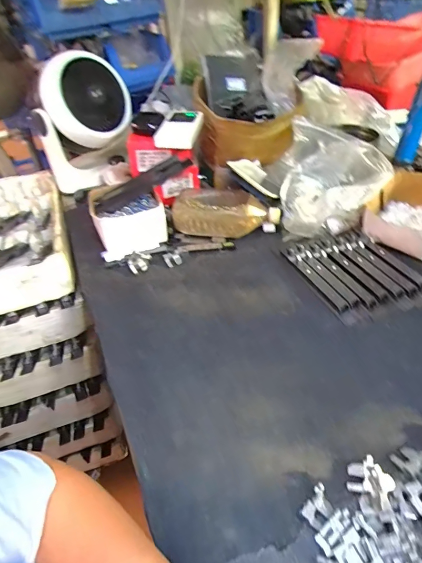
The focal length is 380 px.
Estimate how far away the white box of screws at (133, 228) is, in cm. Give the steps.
Opposite edges: (93, 223), (167, 223)
Real size ≈ 14.5 cm
Apparent size = 167 - 93 = 74 px
Depth = focal length × real size / apparent size = 380 × 14.5 / 74 = 74.5 cm
